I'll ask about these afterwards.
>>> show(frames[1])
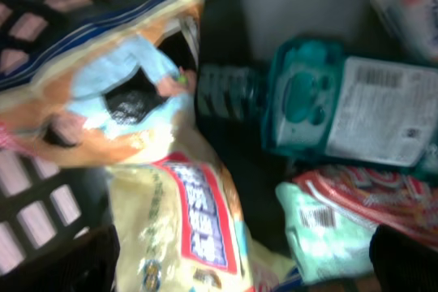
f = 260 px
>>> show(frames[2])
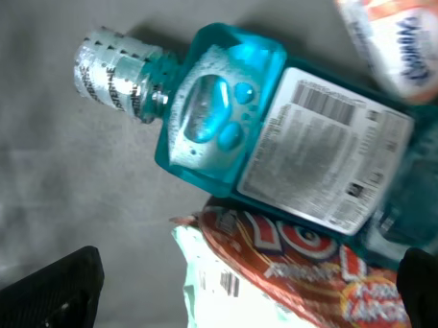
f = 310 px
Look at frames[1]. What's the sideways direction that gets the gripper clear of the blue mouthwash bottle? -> Left.
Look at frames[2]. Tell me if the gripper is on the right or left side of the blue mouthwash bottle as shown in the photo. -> Left.
